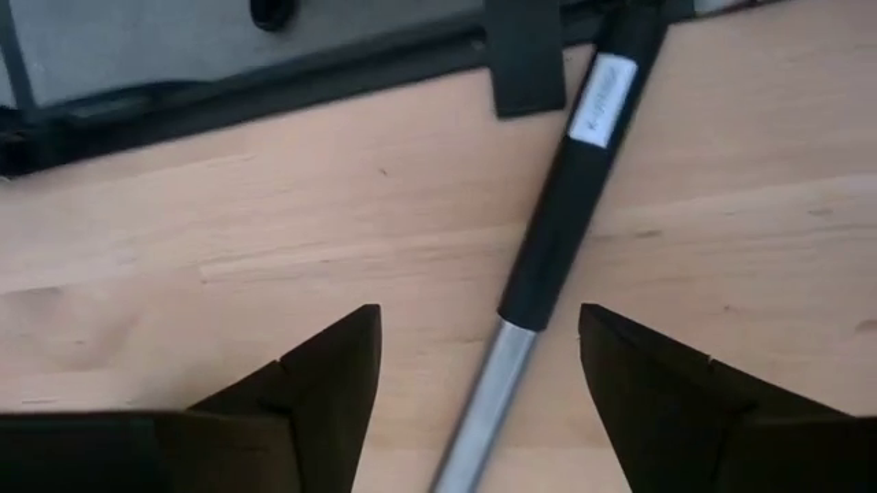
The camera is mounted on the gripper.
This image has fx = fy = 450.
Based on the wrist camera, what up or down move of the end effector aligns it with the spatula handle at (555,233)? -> 0.8 cm up
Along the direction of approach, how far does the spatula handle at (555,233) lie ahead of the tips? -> Approx. 5.2 cm
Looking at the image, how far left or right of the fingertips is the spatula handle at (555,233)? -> 2.9 cm right
